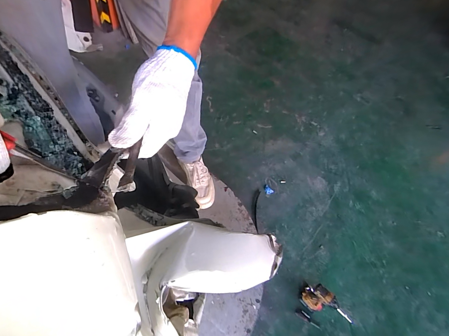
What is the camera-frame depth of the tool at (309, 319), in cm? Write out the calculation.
Edge pixels: (295, 310), (320, 327)
Actual size across the line of sight ≈ 16.9 cm
Size in pixels = sqrt((320 - 295)^2 + (327 - 310)^2) = 30 px
Focal length ≈ 240 px
Distance = focal length * actual size / size in pixels = 240 * 16.9 / 30 = 135.2 cm
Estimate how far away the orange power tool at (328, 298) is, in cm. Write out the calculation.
Edge pixels: (304, 285), (352, 323)
Actual size across the line of sight ≈ 32.8 cm
Size in pixels = sqrt((352 - 304)^2 + (323 - 285)^2) = 61 px
Distance = focal length * actual size / size in pixels = 240 * 32.8 / 61 = 129.0 cm
